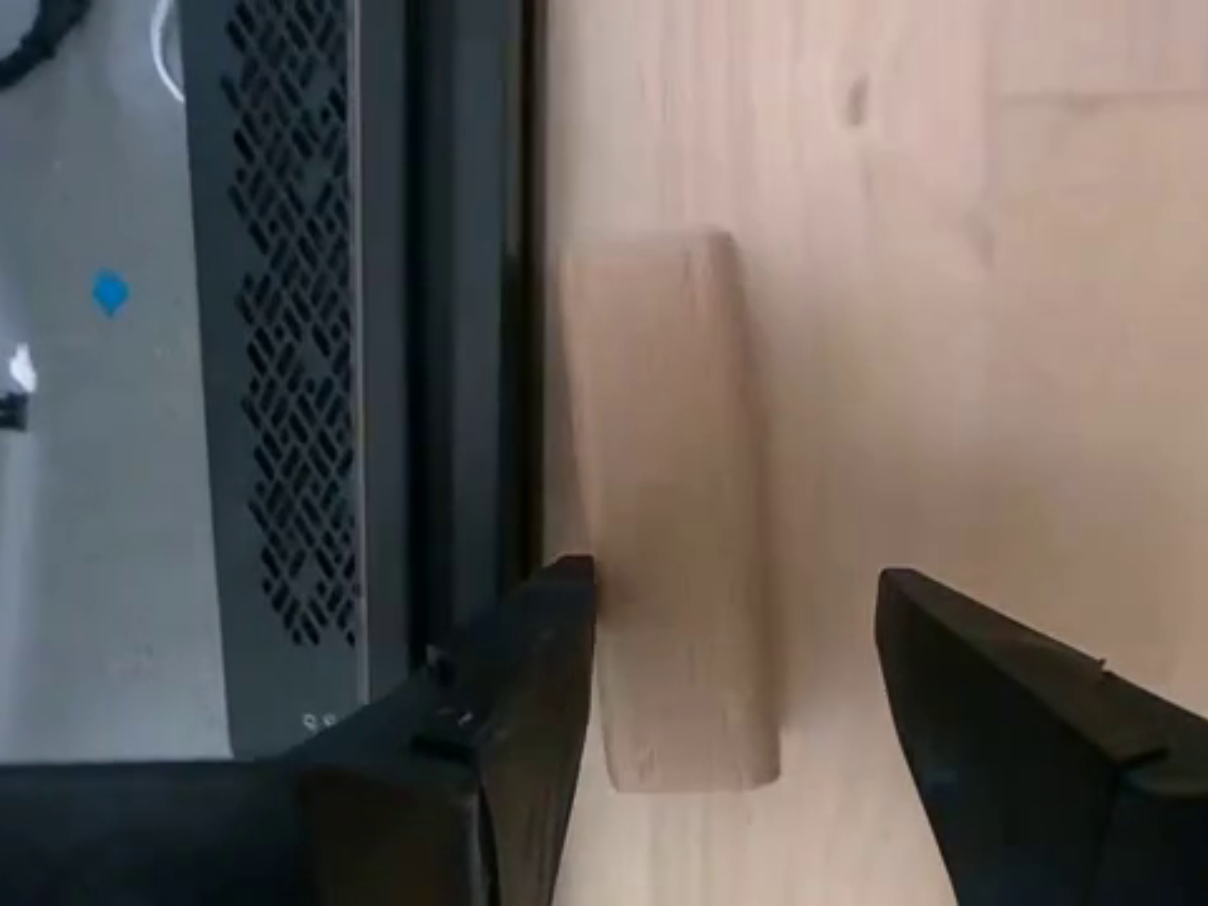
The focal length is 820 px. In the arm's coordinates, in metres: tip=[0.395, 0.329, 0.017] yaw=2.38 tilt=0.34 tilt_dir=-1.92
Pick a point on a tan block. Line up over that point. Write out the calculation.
Tan block: pixel (665, 492)
Going straight down, the gripper lands at: (761, 595)
Offset right in the picture ~ -0.013 m
Offset up in the picture ~ 0.015 m
Picture right, in the arm's axes = (cos(yaw), sin(yaw)) = (cos(2.38), sin(2.38)) = (-0.724, 0.690)
Picture up, in the arm's axes = (-sin(yaw), cos(yaw)) = (-0.690, -0.724)
Move = offset right * picture right + offset up * picture up = -0.013 * (-0.724, 0.690) + 0.015 * (-0.690, -0.724) = (-0.001, -0.020) m
New position = tip + move = (0.395, 0.329) + (-0.001, -0.020) = (0.394, 0.309) m
Length of the move = sqrt((-0.001)**2 + (-0.020)**2) = 0.02002 m
Already lined up (within 0.02 m)? 0.02002 >= 0.02, so no
